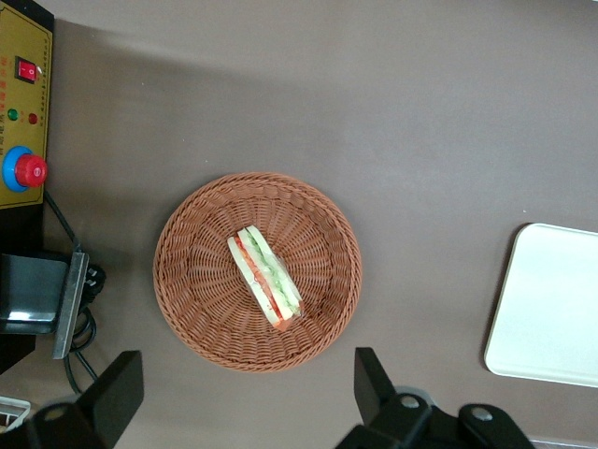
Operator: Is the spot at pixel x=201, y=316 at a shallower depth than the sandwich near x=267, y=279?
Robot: no
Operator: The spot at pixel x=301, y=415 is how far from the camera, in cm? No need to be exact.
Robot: about 61 centimeters
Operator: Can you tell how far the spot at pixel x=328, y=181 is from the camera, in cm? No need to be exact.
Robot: about 55 centimeters
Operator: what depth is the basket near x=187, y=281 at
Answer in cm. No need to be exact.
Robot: about 55 centimeters
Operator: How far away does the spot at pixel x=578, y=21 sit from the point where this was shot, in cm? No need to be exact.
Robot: about 54 centimeters
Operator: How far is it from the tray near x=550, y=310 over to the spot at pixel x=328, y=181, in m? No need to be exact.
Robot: about 0.44 meters
